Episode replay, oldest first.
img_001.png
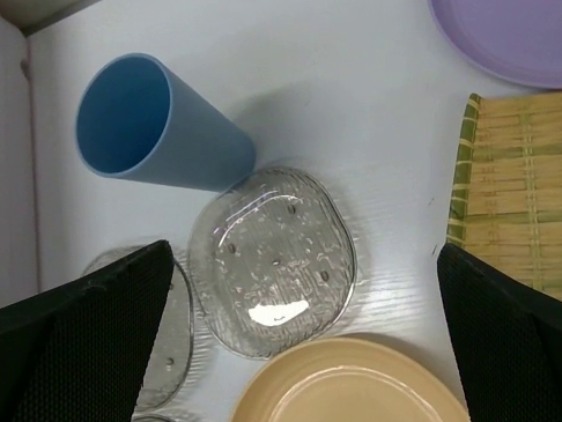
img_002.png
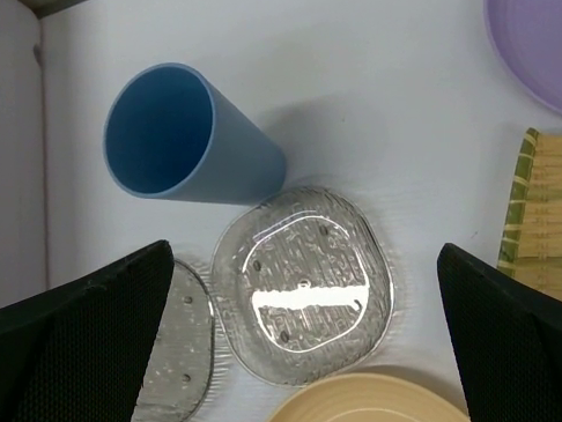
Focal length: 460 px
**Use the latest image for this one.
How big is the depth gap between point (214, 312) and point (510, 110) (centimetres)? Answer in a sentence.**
How much farther point (214, 312) is than point (510, 110) from the camera: 8.2 centimeters.

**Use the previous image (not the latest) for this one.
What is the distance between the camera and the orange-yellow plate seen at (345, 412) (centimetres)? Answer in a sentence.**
The orange-yellow plate seen at (345, 412) is at a depth of 33.1 centimeters.

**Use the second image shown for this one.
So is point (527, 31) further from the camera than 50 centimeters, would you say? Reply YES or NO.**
NO.

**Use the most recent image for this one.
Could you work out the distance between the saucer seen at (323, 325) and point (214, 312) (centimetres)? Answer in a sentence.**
The estimated distance from point (214, 312) to the saucer seen at (323, 325) is 9.8 centimeters.

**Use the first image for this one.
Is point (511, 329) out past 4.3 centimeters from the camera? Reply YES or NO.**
YES.

